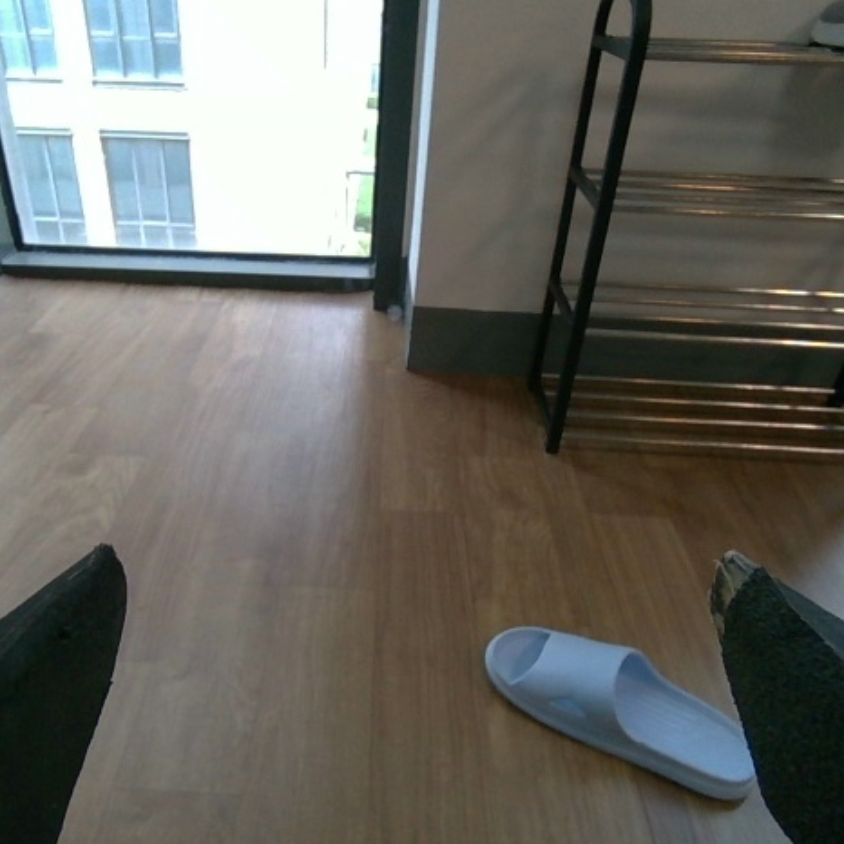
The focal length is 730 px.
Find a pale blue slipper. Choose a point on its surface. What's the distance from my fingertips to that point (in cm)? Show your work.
Where the fingertips would meet: at (410, 571), depth ~ 10.2 cm
Pale blue slipper: at (587, 689), depth ~ 63.2 cm
Forward = object depth - fingertip depth = 63.2 - 10.2 = 53.0 cm
Right of the fingertips ~ 20.3 cm
Down from the fingertips ~ 21.6 cm
Straight-line distance = sqrt(forward**2 + right**2 + down**2) = sqrt(53.0**2 + 20.3**2 + 21.6**2) = 60.7 cm
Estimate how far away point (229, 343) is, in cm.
129.2
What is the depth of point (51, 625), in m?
0.080
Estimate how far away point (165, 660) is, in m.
0.712
